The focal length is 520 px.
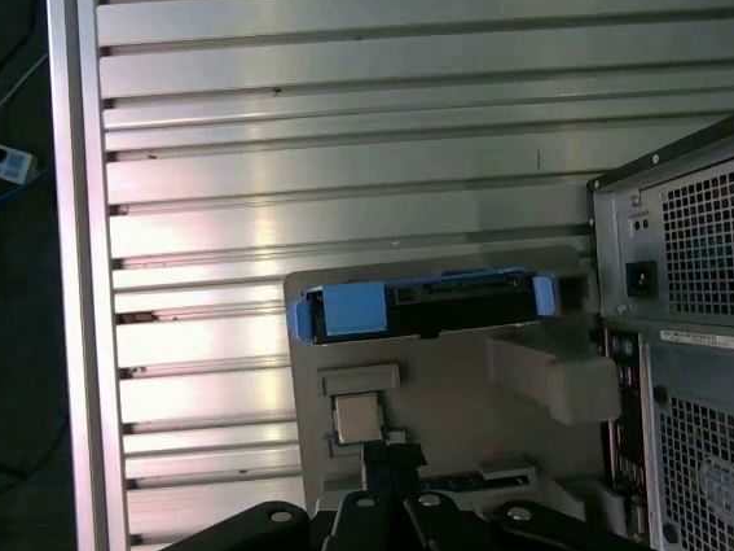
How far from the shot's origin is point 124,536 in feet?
1.197

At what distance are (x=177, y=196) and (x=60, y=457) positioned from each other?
1.071 meters

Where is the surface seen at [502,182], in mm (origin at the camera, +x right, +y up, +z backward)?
(102, 70, -387)

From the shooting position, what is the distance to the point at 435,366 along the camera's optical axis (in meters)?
0.370

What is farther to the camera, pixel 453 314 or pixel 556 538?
pixel 453 314

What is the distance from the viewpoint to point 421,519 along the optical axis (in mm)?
107

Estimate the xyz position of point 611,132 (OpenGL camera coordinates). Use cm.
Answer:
(18.5, 10.8, -39.0)

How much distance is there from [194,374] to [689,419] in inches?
12.44

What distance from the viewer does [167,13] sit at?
37.8 cm

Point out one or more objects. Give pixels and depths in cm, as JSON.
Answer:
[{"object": "little square chip", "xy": [356, 416], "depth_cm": 35.8}, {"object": "table", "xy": [334, 82], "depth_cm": 38.3}]

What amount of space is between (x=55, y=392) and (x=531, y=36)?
122.1 cm

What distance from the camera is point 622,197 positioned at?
364mm

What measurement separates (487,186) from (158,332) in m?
0.266

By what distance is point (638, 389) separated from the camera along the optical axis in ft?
1.095

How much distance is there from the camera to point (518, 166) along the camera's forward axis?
0.386 metres

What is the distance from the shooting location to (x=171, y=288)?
1.224 ft

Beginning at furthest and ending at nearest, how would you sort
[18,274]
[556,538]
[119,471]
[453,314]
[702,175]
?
1. [18,274]
2. [119,471]
3. [702,175]
4. [453,314]
5. [556,538]

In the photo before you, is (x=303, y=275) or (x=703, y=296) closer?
(x=703, y=296)
